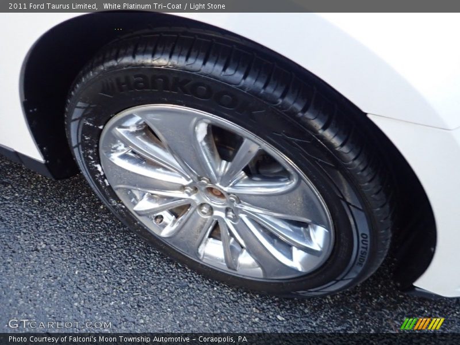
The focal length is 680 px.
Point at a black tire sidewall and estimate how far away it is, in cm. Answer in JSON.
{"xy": [256, 122], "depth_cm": 119.8}
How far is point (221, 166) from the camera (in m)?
1.33
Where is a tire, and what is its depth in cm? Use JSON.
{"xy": [259, 115], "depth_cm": 118.8}
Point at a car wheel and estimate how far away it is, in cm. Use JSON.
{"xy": [232, 161], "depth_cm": 130.4}
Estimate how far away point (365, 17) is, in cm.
105.2
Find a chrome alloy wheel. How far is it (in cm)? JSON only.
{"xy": [215, 192], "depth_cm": 139.9}
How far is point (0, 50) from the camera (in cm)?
130.0
